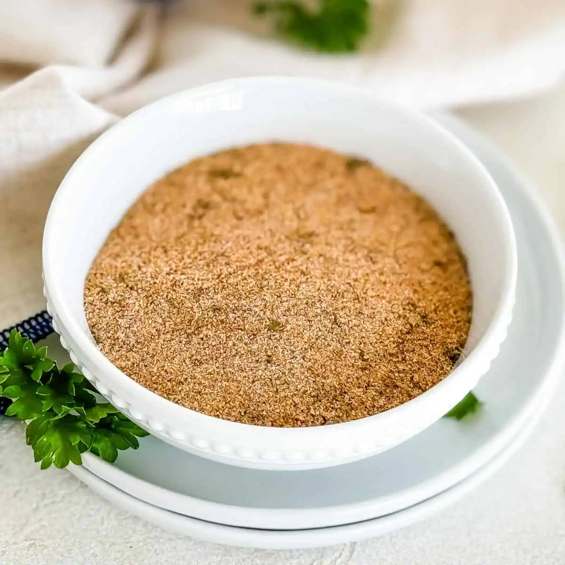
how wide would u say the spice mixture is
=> 110 millimeters
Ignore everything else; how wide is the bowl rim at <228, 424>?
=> 123 millimeters
